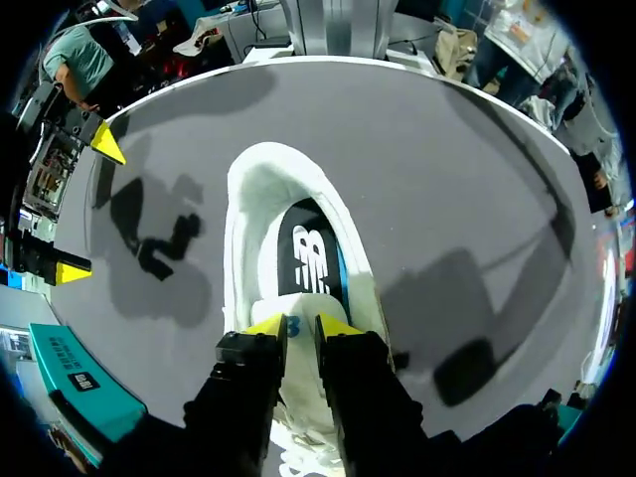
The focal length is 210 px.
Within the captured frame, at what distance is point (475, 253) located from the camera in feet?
0.594

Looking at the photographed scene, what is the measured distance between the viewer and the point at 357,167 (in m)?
0.215

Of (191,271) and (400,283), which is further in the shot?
(191,271)

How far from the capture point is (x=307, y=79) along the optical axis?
26.0 cm

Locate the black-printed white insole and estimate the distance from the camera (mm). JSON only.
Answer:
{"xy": [309, 257], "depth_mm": 146}

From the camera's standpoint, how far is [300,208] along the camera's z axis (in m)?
0.151

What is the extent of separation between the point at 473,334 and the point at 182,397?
35.4cm

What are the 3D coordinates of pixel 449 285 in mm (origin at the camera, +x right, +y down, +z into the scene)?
(141, 49, 177)

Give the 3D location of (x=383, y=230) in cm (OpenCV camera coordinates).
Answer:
(7.0, -0.8, 19.7)

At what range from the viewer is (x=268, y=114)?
246 millimetres

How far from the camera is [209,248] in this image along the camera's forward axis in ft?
0.684

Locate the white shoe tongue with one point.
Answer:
(294, 322)

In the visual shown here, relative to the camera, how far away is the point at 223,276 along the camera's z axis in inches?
7.88

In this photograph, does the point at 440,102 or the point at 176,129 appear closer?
the point at 440,102

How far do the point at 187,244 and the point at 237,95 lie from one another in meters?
0.242

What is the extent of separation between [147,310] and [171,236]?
0.106m

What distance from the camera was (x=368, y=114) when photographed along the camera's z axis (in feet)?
0.763

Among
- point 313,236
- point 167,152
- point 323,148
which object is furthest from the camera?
point 167,152

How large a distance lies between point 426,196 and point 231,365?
227 millimetres
